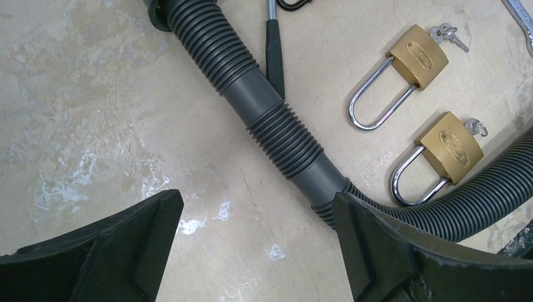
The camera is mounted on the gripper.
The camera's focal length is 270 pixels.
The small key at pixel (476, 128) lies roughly 12.1 in from the fingertips.
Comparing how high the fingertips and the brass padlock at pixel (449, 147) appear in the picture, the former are lower.
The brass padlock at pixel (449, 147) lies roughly 9.8 in from the fingertips.
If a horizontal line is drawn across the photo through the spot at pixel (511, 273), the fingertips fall above it.
